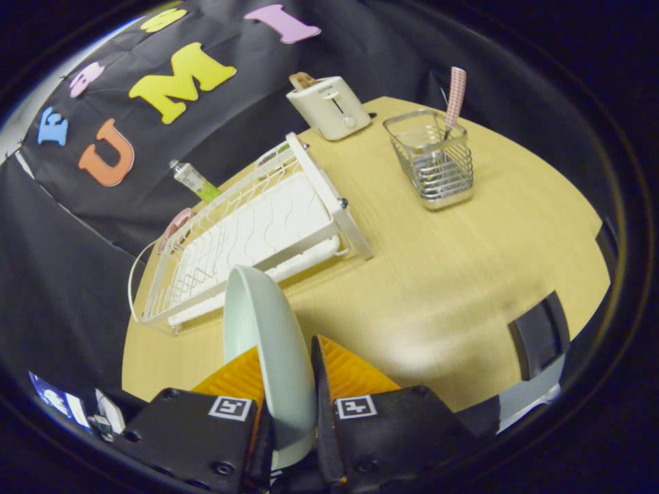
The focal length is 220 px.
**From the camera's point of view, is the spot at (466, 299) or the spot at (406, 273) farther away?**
the spot at (406, 273)

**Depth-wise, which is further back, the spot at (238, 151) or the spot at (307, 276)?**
the spot at (238, 151)

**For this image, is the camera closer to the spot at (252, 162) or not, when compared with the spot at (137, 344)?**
no

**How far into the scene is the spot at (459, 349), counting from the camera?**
around 5.3 inches

